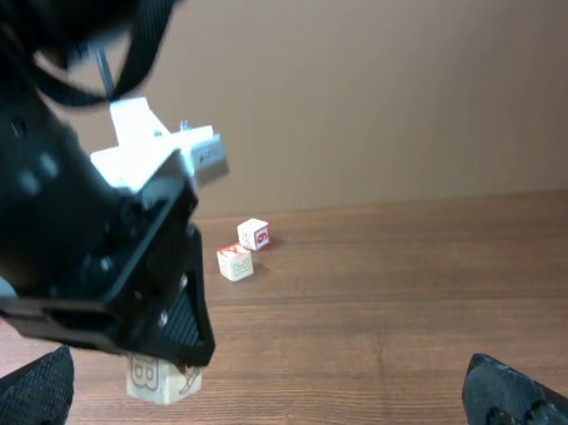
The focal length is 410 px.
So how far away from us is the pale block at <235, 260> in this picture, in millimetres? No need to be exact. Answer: Somewhere near 465 millimeters.
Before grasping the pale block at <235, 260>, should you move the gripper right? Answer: no
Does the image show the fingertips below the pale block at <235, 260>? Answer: Yes.
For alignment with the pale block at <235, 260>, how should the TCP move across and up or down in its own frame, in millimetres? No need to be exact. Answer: The gripper should go 40 millimeters left and 160 millimeters down.
